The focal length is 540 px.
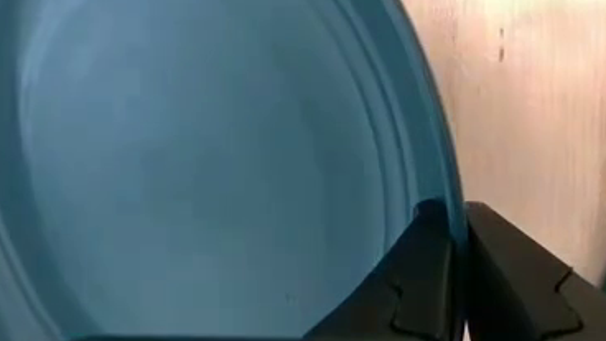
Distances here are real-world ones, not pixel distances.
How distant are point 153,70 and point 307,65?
4.6cm

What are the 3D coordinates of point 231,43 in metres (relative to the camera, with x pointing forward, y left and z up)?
(0.134, 0.017, 0.031)

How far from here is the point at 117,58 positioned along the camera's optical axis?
0.498 ft

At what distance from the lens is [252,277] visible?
145 mm

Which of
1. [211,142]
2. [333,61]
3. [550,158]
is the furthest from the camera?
[550,158]

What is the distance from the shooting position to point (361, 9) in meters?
0.111

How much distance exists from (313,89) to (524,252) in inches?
2.60

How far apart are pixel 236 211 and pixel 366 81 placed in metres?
0.051

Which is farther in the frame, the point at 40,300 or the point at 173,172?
the point at 40,300

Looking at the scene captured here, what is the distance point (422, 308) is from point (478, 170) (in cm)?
12.1

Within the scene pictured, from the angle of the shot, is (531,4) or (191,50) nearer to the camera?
(191,50)

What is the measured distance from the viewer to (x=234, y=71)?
0.136 metres

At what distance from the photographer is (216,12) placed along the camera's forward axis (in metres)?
0.133

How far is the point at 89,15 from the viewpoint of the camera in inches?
6.03

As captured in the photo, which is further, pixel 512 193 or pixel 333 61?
pixel 512 193

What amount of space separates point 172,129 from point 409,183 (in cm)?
6.8

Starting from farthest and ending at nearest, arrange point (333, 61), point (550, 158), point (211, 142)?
point (550, 158)
point (211, 142)
point (333, 61)

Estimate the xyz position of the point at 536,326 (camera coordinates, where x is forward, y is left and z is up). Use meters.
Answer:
(0.057, -0.026, -0.017)

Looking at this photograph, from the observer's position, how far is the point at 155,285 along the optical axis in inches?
6.33

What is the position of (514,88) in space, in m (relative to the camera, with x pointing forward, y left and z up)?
(0.167, -0.070, 0.027)

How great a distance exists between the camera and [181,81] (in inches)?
5.65

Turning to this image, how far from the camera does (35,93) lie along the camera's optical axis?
17.0 centimetres

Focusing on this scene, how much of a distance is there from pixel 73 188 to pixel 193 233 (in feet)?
0.144
